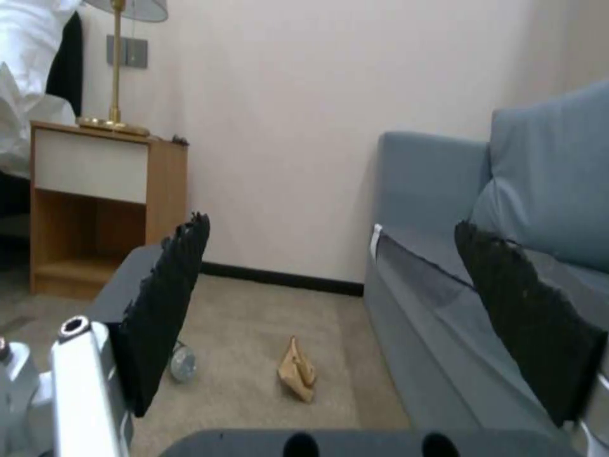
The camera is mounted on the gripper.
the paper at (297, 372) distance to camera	78 centimeters.
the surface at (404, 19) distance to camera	134 centimeters.
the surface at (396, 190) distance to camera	123 centimeters.
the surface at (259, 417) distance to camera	69 centimeters.
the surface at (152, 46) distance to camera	134 centimeters.
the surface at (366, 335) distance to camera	112 centimeters.
